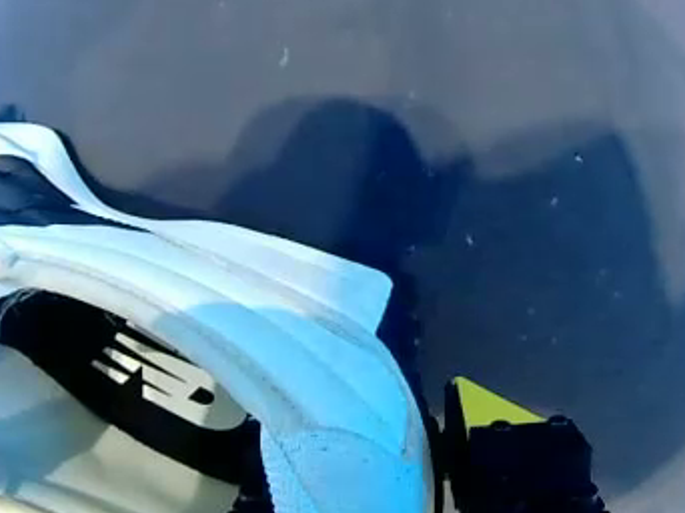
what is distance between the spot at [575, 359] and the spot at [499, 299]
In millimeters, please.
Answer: 44 mm or so.
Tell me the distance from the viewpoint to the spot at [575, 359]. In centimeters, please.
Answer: About 14.9 cm from the camera.
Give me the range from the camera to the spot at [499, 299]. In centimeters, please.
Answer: Its depth is about 14.8 cm.
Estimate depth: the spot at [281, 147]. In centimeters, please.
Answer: It's about 14.8 cm away.
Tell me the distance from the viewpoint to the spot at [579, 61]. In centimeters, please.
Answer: The depth is 13.4 cm.
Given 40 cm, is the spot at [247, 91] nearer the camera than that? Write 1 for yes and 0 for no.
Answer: 1
